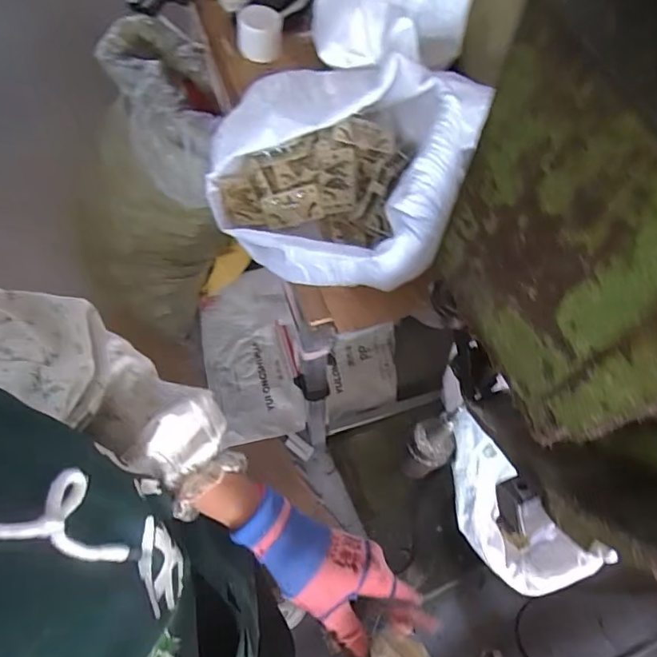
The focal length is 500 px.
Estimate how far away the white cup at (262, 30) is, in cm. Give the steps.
Endpoints: (259, 4), (259, 64)
Real size ≈ 9.5 cm
Size in pixels = 64 - 4 = 60 px
Depth = focal length × real size / size in pixels = 500 × 9.5 / 60 = 79.2 cm
